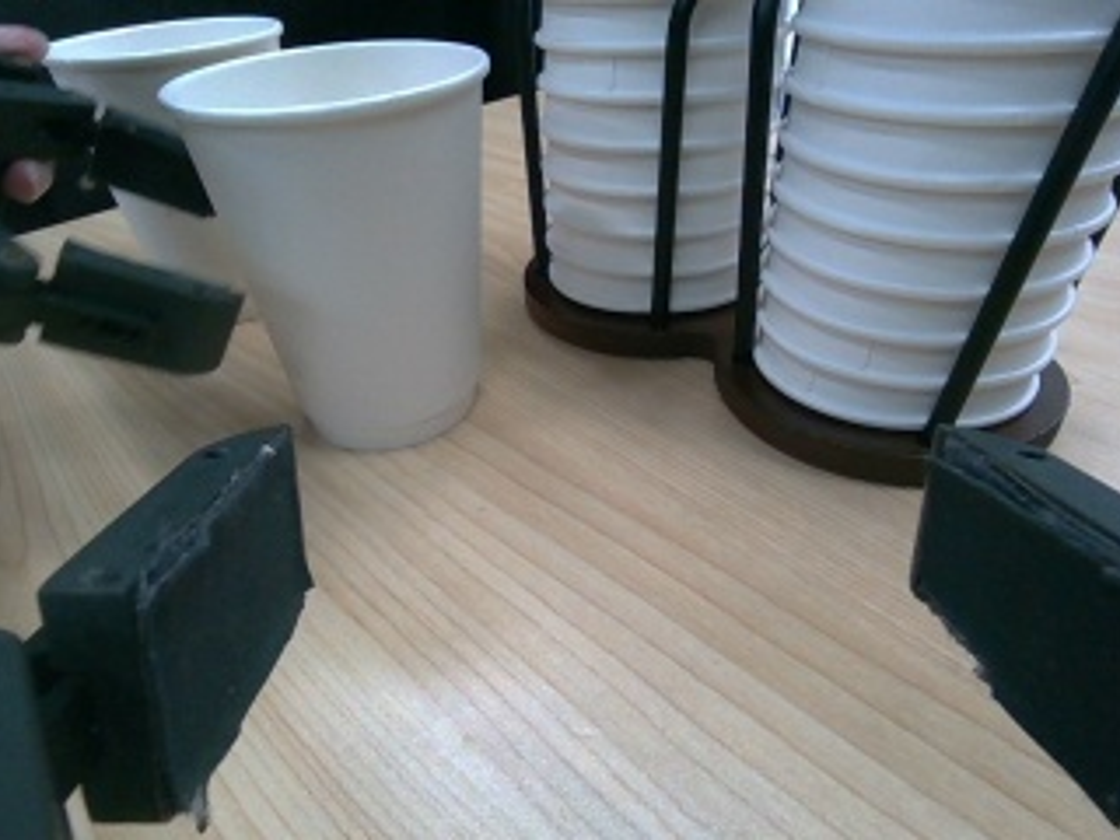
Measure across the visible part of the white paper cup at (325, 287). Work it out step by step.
Physical size ~ 12.8 cm
Opposite edges: (325, 47), (325, 439)
Apparent size = 439 - 47 = 392 px
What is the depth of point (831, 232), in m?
0.200
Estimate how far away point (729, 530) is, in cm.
20.9
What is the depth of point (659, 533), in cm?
20.9
